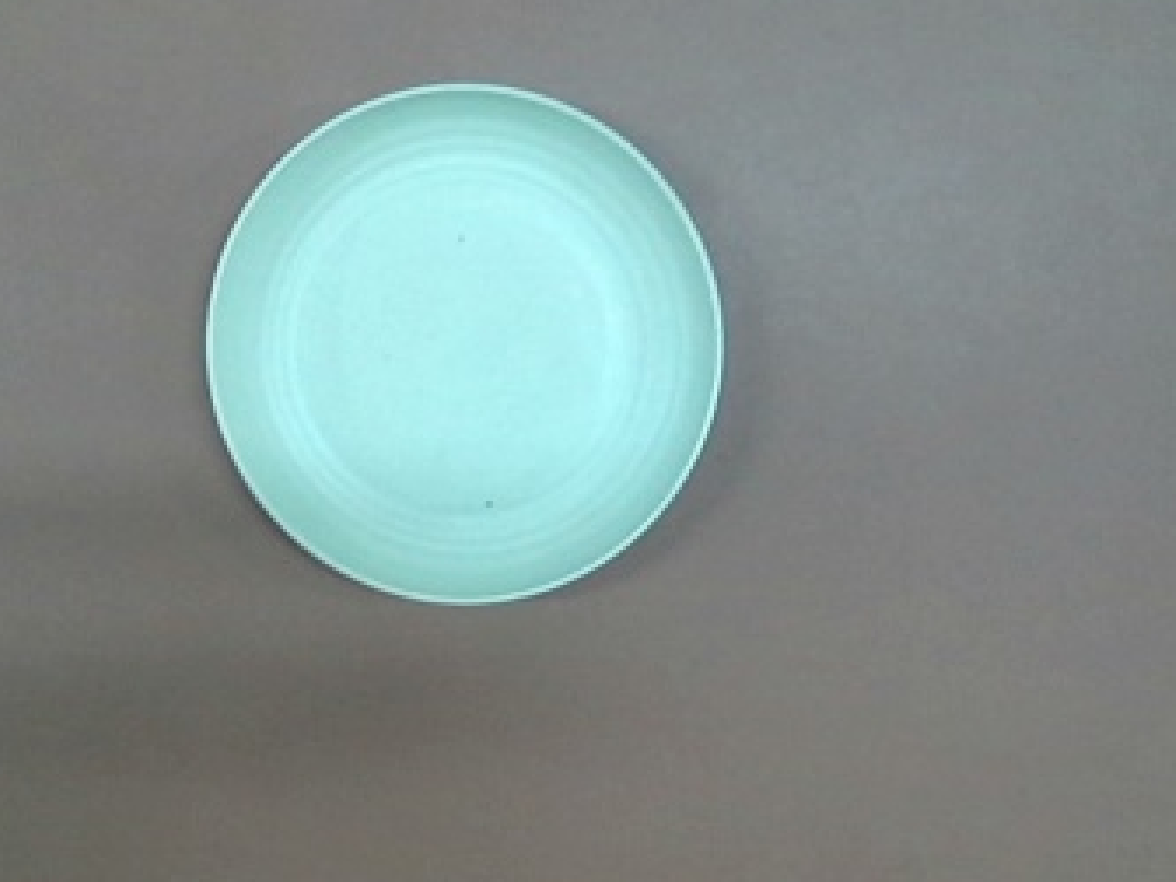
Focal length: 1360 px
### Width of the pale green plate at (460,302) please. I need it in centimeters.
Approximately 22.5 centimeters.

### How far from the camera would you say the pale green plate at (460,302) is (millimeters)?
Maybe 608 millimeters.

